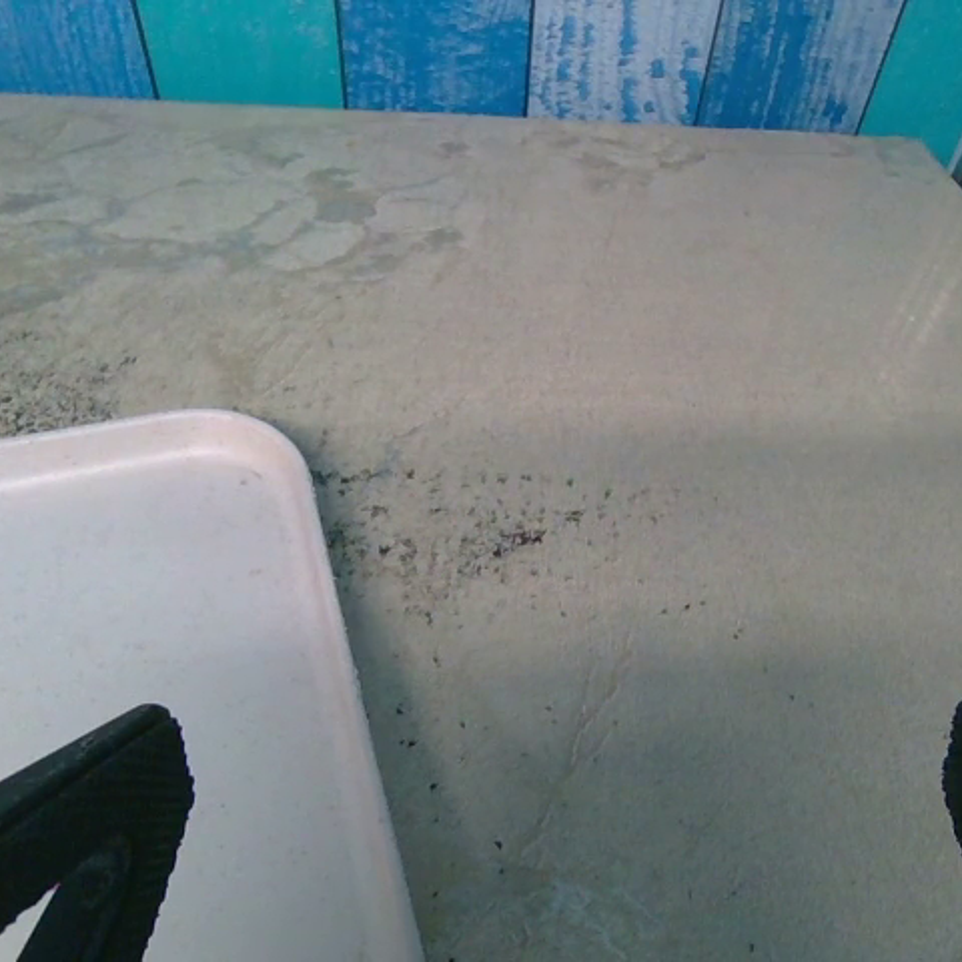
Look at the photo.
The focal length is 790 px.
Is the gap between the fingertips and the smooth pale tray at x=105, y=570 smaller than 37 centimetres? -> yes
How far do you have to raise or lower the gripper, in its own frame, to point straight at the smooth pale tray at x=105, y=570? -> 4.1 centimetres down
